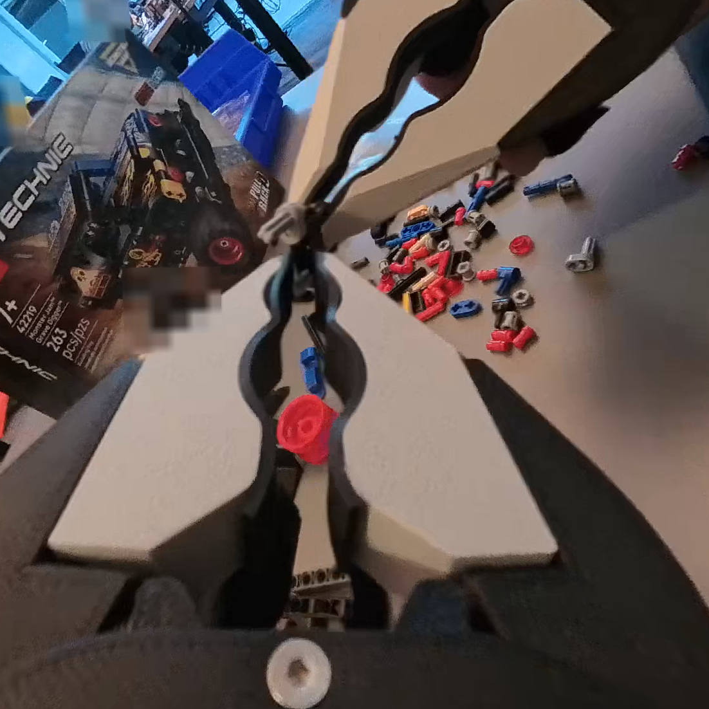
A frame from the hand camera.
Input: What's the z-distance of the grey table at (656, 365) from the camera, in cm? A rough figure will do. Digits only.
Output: 20
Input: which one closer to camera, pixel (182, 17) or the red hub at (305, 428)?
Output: red hub at (305, 428)
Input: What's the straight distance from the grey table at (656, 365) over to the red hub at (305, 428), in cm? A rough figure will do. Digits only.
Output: 16
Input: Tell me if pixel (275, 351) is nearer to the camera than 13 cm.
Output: Yes
